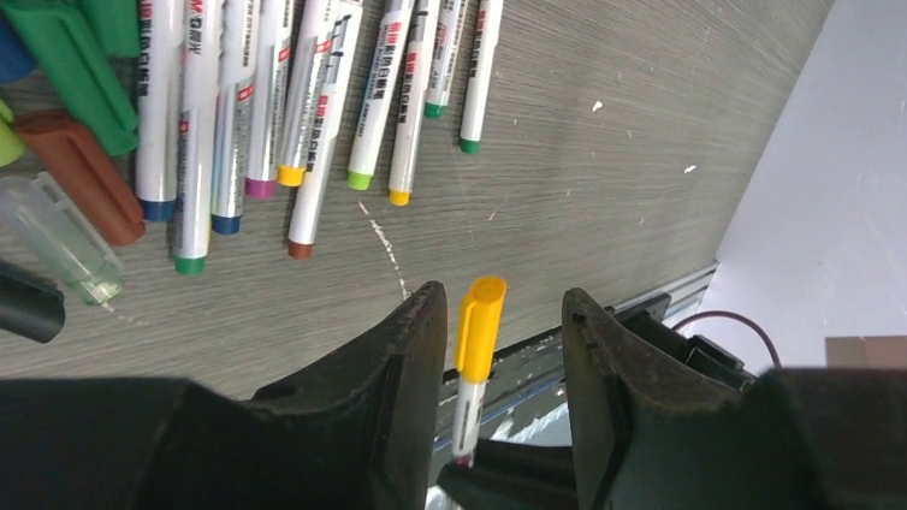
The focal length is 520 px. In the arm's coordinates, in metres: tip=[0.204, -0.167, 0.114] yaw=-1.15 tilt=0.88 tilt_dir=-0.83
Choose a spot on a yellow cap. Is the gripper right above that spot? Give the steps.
Yellow cap: pixel (482, 300)
Going straight down, the gripper lands at: (324, 179)
Gap right in the image ≈ 0.005 m
Gap up in the image ≈ -0.016 m
Image right, in the arm's axes = (cos(yaw), sin(yaw)) = (cos(-1.15), sin(-1.15)) = (0.408, -0.913)
Image up, in the arm's axes = (-sin(yaw), cos(yaw)) = (0.913, 0.408)
Move = gap right * image right + gap up * image up = 0.005 * (0.408, -0.913) + (-0.016) * (0.913, 0.408) = (-0.013, -0.011) m
Goal = tip + move = (0.204, -0.167) + (-0.013, -0.011) = (0.191, -0.178) m
Length of the move = sqrt((-0.013)^2 + (-0.011)^2) = 0.017 m
Lined up (within 0.02 m)? 0.017 < 0.02, so yes
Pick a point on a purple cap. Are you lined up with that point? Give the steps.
Purple cap: pixel (256, 188)
Going straight down, the gripper lands at: (324, 179)
Gap right in the image ≈ -0.024 m
Gap up in the image ≈ 0.006 m
Image right, in the arm's axes = (cos(yaw), sin(yaw)) = (cos(-1.15), sin(-1.15)) = (0.408, -0.913)
Image up, in the arm's axes = (-sin(yaw), cos(yaw)) = (0.913, 0.408)
Move = gap right * image right + gap up * image up = -0.024 * (0.408, -0.913) + 0.006 * (0.913, 0.408) = (-0.004, 0.024) m
Goal = tip + move = (0.204, -0.167) + (-0.004, 0.024) = (0.200, -0.143) m
Length of the move = sqrt((-0.004)^2 + 0.024^2) = 0.024 m
Lined up (within 0.02 m)? 0.024 >= 0.02, so no
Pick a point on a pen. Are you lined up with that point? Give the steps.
Pen: pixel (380, 86)
Going straight down, the gripper lands at: (324, 179)
Gap right in the image ≈ 0.031 m
Gap up in the image ≈ 0.029 m
Image right, in the arm's axes = (cos(yaw), sin(yaw)) = (cos(-1.15), sin(-1.15)) = (0.408, -0.913)
Image up, in the arm's axes = (-sin(yaw), cos(yaw)) = (0.913, 0.408)
Move = gap right * image right + gap up * image up = 0.031 * (0.408, -0.913) + 0.029 * (0.913, 0.408) = (0.039, -0.016) m
Goal = tip + move = (0.204, -0.167) + (0.039, -0.016) = (0.243, -0.183) m
Length of the move = sqrt(0.039^2 + (-0.016)^2) = 0.042 m
Lined up (within 0.02 m)? 0.042 >= 0.02, so no
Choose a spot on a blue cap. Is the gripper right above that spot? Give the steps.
Blue cap: pixel (224, 224)
Going straight down, the gripper lands at: (324, 179)
Gap right in the image ≈ -0.038 m
Gap up in the image ≈ -0.002 m
Image right, in the arm's axes = (cos(yaw), sin(yaw)) = (cos(-1.15), sin(-1.15)) = (0.408, -0.913)
Image up, in the arm's axes = (-sin(yaw), cos(yaw)) = (0.913, 0.408)
Move = gap right * image right + gap up * image up = -0.038 * (0.408, -0.913) + (-0.002) * (0.913, 0.408) = (-0.017, 0.034) m
Goal = tip + move = (0.204, -0.167) + (-0.017, 0.034) = (0.187, -0.133) m
Length of the move = sqrt((-0.017)^2 + 0.034^2) = 0.038 m
Lined up (within 0.02 m)? 0.038 >= 0.02, so no
